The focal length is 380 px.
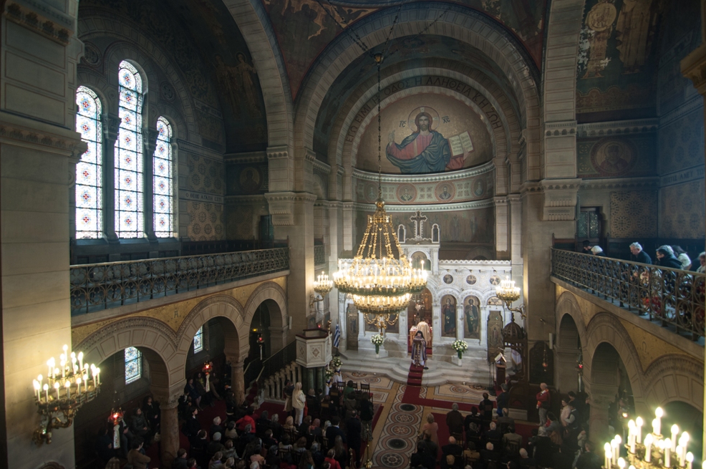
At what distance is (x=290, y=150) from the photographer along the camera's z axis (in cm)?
1389

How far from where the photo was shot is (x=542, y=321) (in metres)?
11.4

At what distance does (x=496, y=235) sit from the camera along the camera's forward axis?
17194 mm

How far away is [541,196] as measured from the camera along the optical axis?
36.7 feet

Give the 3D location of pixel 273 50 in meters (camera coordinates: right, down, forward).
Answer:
(-2.60, -6.03, 12.49)

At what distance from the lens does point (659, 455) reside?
340cm

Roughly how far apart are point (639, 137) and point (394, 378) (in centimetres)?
1126

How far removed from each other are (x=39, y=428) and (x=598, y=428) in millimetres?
10385

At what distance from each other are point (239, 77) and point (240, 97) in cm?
77

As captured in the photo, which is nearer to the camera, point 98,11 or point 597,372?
point 597,372

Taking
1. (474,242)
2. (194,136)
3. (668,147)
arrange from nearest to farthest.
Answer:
(668,147), (194,136), (474,242)

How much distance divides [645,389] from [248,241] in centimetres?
1319

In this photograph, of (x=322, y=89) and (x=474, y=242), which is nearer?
(x=322, y=89)

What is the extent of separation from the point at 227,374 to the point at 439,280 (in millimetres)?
9816

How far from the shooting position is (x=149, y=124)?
39.0 ft

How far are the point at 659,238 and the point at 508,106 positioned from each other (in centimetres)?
776

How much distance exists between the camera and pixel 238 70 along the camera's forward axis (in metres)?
13.7

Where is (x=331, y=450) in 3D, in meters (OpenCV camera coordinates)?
(-0.40, 4.04, 7.14)

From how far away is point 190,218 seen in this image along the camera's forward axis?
13.6 meters

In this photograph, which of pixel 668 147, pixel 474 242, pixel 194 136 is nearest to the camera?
pixel 668 147

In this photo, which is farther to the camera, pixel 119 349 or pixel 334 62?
pixel 334 62

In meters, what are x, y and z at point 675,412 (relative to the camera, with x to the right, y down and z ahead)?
(5.54, 3.07, 6.61)

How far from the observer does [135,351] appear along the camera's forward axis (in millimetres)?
11708
